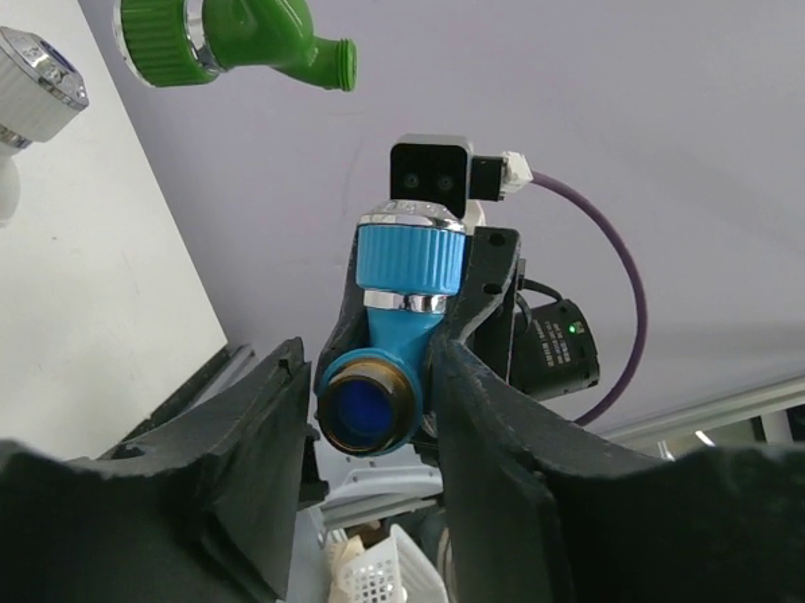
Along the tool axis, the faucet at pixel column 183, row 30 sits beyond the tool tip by 10.0 centimeters.
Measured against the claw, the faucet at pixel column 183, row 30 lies left.
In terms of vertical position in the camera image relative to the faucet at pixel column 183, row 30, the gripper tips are further down.
